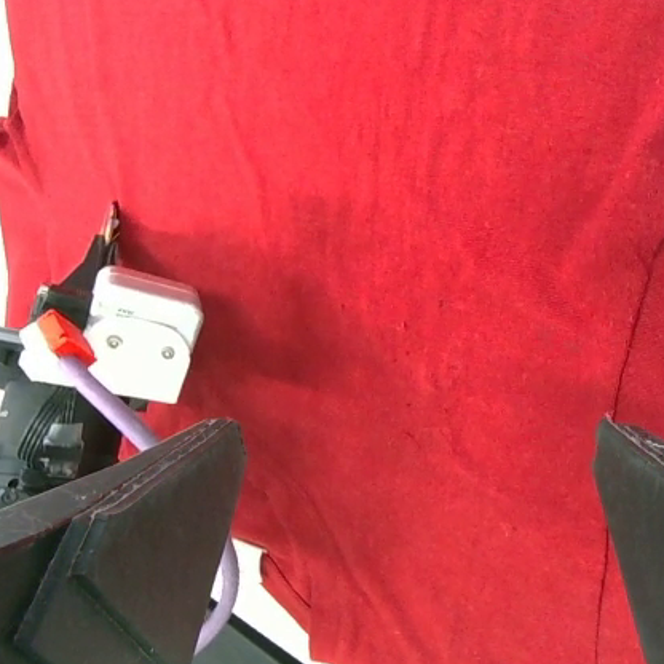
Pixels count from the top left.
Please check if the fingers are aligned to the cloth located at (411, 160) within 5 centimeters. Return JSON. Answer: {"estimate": true}
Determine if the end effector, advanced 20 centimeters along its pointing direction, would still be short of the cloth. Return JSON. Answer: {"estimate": false}
